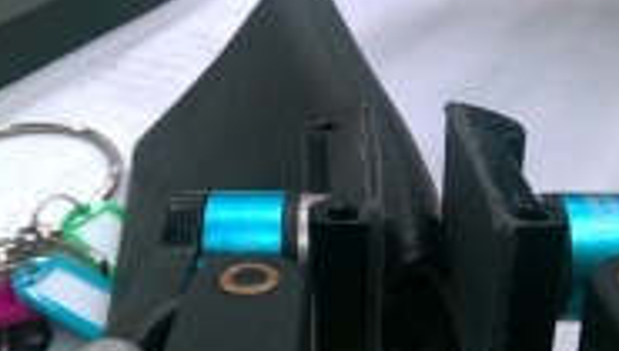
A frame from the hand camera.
Taking the spot at pixel x=590, y=218 as the reference, the spot at pixel x=363, y=31 is farther away by 0.288 metres.
Depth-wise, of the spot at pixel x=433, y=145 and the spot at pixel x=416, y=8, the nearer is the spot at pixel x=433, y=145.
The actual distance between the spot at pixel x=389, y=25 and the spot at pixel x=122, y=98 is close to 0.142 metres.
